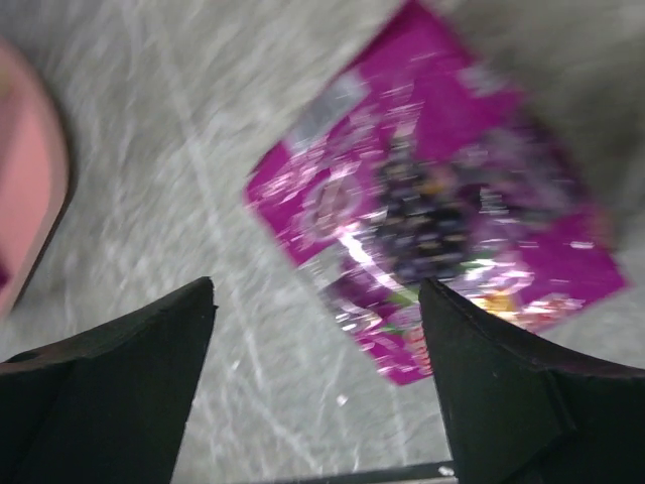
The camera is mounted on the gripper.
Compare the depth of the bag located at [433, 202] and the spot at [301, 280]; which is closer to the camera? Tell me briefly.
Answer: Should be the bag located at [433, 202].
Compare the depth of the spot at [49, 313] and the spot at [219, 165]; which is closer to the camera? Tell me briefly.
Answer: Should be the spot at [219, 165].
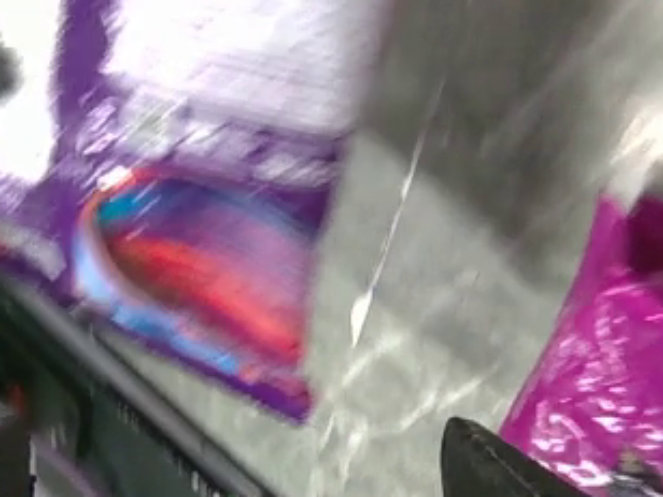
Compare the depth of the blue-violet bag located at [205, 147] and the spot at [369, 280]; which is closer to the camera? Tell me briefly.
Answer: Should be the blue-violet bag located at [205, 147].
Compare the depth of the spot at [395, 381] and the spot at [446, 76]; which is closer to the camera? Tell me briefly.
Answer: Should be the spot at [446, 76].
